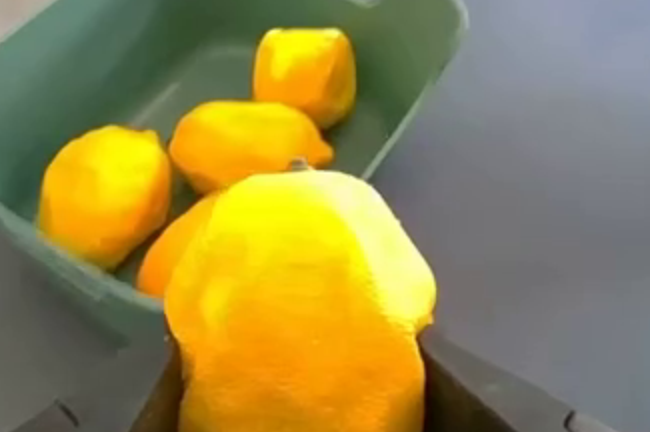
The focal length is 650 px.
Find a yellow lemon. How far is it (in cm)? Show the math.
Location: (305, 65)
Opposite edges: (253, 79), (355, 79)
Span in pixels = 355 - 253 = 102 px
True span ≈ 4.9 cm
Distance = focal length · true span / span in pixels = 650 · 4.9 / 102 = 31.2 cm
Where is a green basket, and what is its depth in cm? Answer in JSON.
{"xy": [137, 51], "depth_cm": 31.9}
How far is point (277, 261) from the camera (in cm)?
9.5
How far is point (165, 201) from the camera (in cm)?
27.5
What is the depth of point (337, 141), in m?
0.323
